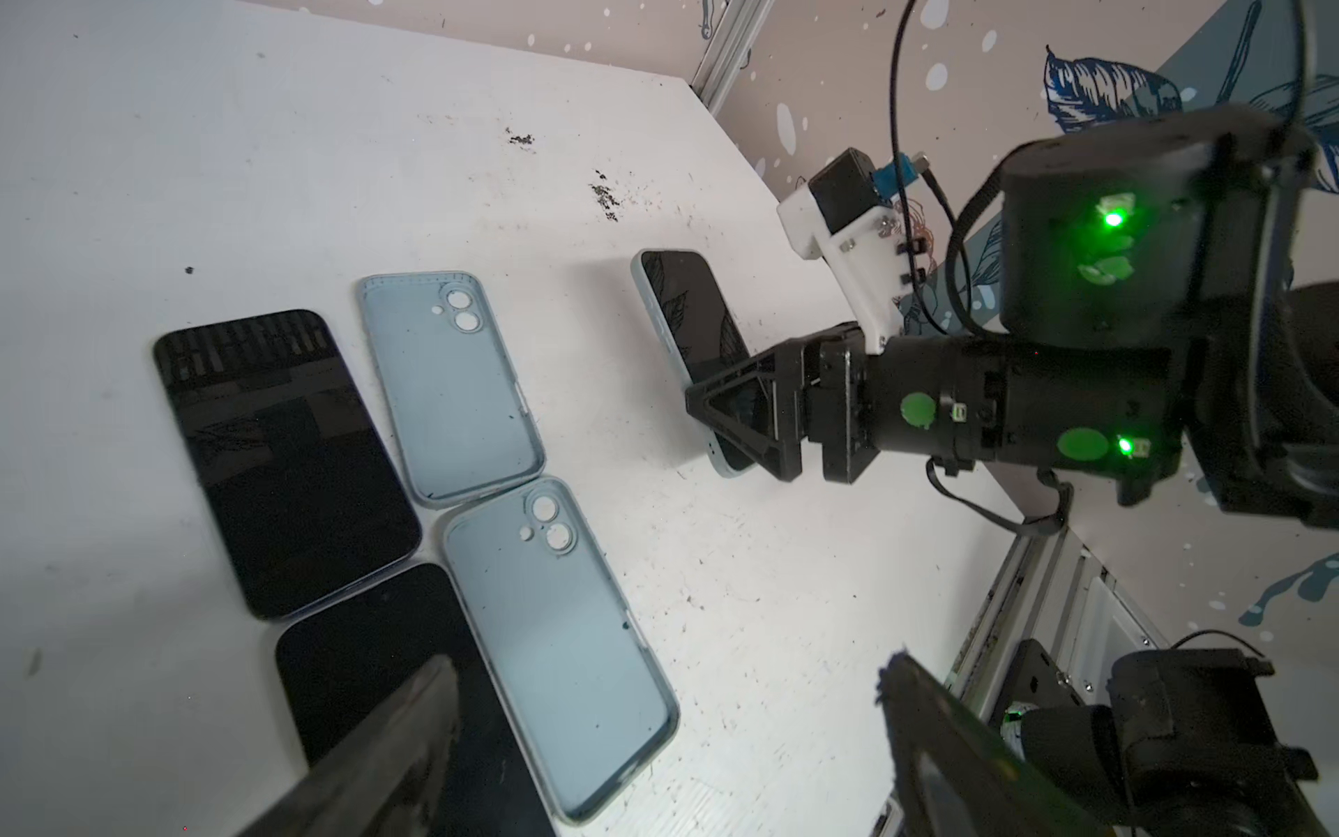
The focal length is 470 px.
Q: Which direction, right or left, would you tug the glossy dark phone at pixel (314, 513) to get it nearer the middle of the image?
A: right
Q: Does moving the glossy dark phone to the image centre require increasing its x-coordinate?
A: yes
